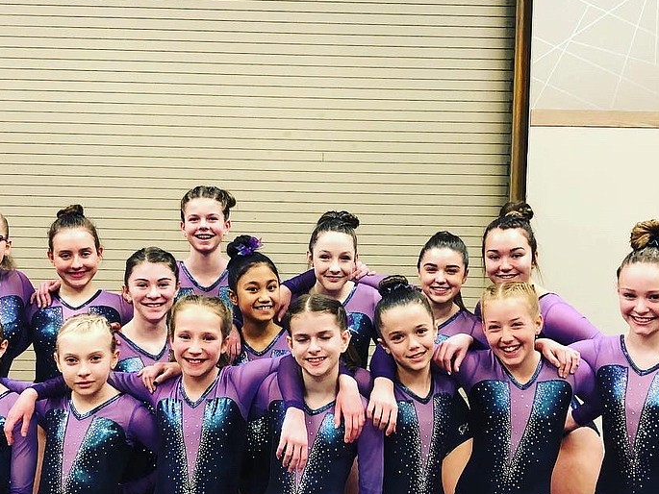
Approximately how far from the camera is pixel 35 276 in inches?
204

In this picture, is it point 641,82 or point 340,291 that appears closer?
point 340,291

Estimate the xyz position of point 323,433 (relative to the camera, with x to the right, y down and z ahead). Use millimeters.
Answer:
(-15, 488, 2117)

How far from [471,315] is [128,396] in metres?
1.08

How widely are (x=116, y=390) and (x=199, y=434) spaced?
0.29 m

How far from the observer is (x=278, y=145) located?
524 cm

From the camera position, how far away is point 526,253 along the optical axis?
2699 millimetres

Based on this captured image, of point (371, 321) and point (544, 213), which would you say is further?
point (544, 213)

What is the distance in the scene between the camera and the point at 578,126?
4.84 meters

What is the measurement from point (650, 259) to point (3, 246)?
6.74 feet

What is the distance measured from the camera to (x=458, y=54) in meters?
5.23

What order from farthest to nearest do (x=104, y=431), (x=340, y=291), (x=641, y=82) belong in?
(x=641, y=82) → (x=340, y=291) → (x=104, y=431)

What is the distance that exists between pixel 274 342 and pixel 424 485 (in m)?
0.71

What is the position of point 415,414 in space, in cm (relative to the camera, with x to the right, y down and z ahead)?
(23, 45, 218)

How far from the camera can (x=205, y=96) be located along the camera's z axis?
5.20 meters

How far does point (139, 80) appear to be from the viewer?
5165 mm

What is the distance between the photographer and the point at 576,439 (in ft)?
8.34

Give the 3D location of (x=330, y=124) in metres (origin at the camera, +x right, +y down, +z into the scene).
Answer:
(0.01, -0.77, 5.26)

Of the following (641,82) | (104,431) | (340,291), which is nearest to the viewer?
(104,431)

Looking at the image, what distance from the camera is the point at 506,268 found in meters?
2.70

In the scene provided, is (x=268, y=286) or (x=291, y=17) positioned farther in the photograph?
(x=291, y=17)

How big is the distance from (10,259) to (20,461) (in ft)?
3.15

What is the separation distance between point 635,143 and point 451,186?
3.65 ft
